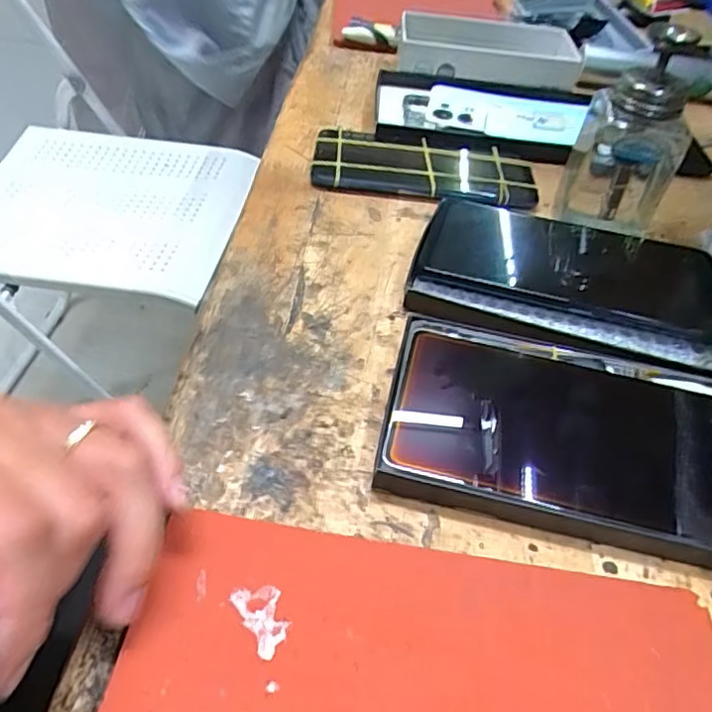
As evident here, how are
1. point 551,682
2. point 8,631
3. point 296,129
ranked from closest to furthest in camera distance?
point 8,631 < point 551,682 < point 296,129

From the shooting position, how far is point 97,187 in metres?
0.909

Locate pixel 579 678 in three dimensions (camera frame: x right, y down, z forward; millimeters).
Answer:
(76, 109, 205)

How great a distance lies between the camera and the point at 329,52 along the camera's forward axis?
0.564 metres

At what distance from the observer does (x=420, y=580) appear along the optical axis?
0.223m

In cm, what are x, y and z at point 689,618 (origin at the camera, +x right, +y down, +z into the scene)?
(12.1, 9.5, 22.0)

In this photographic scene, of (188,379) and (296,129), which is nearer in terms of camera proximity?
(188,379)

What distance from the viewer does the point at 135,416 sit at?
0.216 meters

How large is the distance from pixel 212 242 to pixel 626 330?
0.617 m

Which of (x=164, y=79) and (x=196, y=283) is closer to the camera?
(x=196, y=283)

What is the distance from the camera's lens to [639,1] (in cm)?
59.9

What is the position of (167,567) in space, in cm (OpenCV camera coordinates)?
(-6.8, 7.6, 21.7)

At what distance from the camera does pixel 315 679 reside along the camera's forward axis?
0.651 feet

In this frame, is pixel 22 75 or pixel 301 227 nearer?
pixel 301 227

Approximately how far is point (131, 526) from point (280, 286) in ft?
0.576

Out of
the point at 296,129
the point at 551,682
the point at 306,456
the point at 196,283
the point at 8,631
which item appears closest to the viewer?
the point at 8,631

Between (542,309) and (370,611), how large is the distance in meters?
0.184

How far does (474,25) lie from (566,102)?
4.12 inches

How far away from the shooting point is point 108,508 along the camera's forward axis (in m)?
0.189

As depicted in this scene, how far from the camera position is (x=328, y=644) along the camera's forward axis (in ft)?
0.677

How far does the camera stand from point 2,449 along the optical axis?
178 millimetres

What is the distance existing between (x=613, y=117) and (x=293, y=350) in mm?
218

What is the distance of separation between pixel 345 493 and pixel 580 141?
0.294 m
